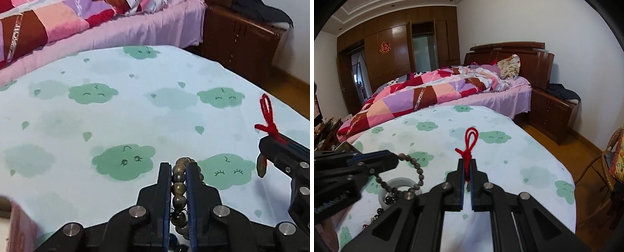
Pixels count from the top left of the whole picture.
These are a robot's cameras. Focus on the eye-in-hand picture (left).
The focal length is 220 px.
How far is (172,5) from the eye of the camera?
1145 millimetres

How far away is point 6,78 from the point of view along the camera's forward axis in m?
0.58

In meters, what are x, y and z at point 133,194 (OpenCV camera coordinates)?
(-0.021, 0.065, 0.197)

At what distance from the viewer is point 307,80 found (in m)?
1.34

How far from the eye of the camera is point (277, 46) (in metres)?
1.06

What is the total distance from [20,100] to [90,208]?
19.5 cm

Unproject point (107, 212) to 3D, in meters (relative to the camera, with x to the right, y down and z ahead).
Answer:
(-0.044, 0.079, 0.183)

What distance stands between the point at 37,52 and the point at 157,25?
603 millimetres

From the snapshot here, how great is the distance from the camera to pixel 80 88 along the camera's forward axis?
0.29 meters

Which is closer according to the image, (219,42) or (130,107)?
(130,107)

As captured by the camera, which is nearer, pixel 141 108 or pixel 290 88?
pixel 141 108

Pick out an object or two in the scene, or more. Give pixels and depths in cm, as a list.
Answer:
- small dark pendant [261, 170]: 18.5 cm
- table [69, 131]: 24.3 cm

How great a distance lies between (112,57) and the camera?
348 millimetres

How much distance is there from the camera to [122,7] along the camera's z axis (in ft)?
3.06

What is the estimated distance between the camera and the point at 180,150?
0.23m

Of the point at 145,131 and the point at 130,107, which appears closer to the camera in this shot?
the point at 145,131

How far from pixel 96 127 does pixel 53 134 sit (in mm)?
54

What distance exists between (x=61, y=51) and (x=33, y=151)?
614 mm
